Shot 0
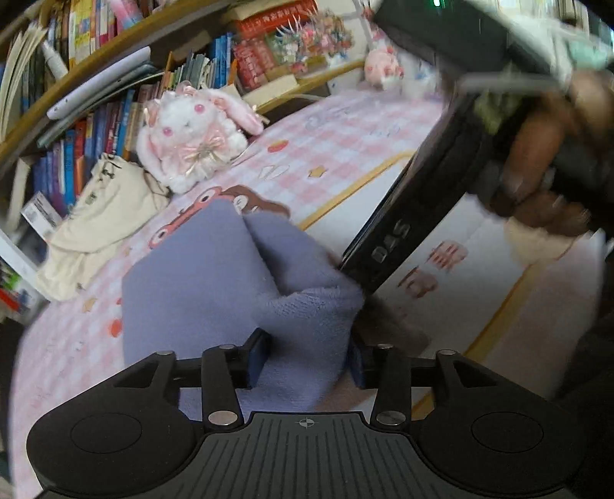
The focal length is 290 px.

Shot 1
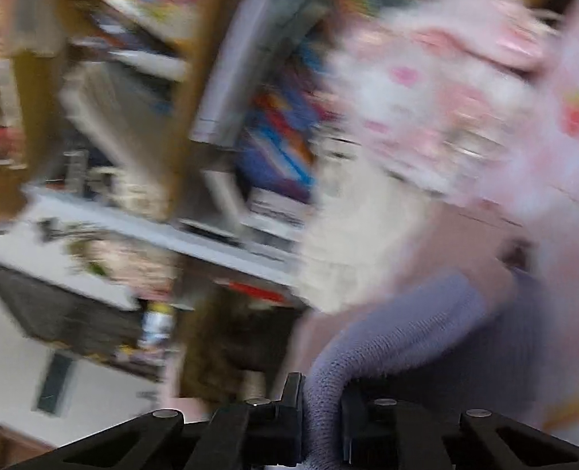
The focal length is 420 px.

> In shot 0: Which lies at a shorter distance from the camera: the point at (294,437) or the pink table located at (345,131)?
Pretty sure it's the point at (294,437).
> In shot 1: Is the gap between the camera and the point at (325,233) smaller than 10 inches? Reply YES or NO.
NO
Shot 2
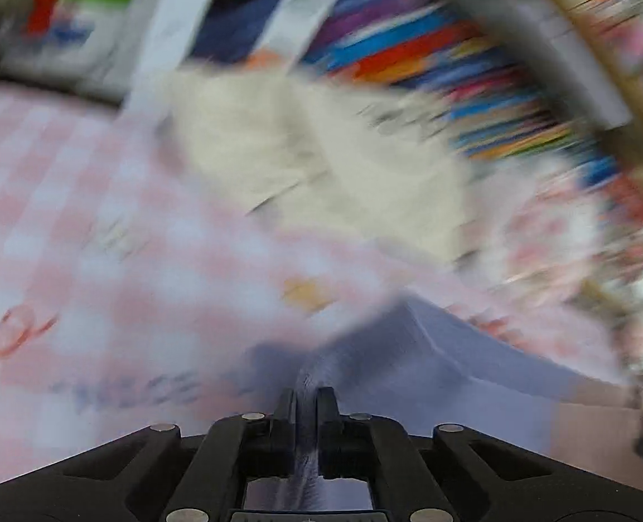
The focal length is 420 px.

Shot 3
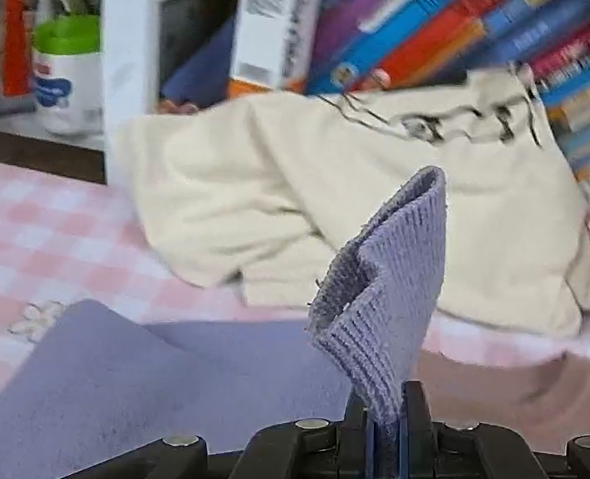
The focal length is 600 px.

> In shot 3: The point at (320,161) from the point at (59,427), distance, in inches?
Just about 9.5 inches.
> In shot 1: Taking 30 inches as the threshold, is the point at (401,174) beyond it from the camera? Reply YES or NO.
NO
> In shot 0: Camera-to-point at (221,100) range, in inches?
The camera is 16.5 inches from the point at (221,100).
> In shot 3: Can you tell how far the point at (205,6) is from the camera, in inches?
It's roughly 19.8 inches from the lens.
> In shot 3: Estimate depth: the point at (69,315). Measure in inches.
Roughly 13.8 inches.
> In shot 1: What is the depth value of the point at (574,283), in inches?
Maybe 9.0 inches.
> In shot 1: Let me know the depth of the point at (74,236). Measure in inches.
About 43.1 inches.
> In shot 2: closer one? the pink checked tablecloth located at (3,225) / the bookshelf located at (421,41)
The pink checked tablecloth is the nearer one.
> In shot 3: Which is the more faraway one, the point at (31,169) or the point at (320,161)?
The point at (31,169) is more distant.
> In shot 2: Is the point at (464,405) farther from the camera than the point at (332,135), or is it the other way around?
I'd go with the point at (332,135).
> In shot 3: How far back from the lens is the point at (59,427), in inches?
The camera is 11.0 inches from the point at (59,427).
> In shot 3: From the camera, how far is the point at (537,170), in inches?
16.0 inches, roughly.
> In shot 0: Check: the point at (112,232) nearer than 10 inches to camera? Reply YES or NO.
NO
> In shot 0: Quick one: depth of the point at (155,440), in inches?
Its depth is about 1.9 inches.
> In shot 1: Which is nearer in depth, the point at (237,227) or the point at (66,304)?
It's the point at (237,227).
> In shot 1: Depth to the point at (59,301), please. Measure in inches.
It's about 77.7 inches away.
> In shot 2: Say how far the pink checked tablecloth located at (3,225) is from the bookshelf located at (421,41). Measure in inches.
Estimated: 17.6 inches.
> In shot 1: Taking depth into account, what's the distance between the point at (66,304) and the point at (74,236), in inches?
Best guess: 43.8 inches.
